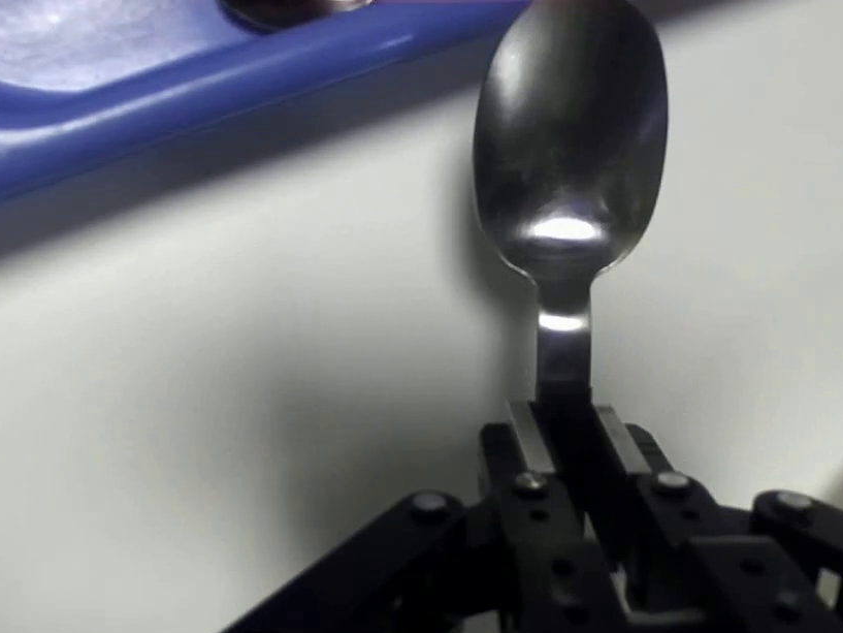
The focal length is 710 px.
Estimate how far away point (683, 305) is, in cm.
22.9
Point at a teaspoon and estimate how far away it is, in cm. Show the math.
Pixel: (571, 146)
Edge pixels: (476, 199), (656, 199)
Size in the image = 656 - 476 = 180 px
Real size ~ 4.1 cm
Distance from the camera = focal length * real size / size in the image = 710 * 4.1 / 180 = 16.2 cm
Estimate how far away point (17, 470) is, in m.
0.179
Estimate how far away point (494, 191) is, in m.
0.159
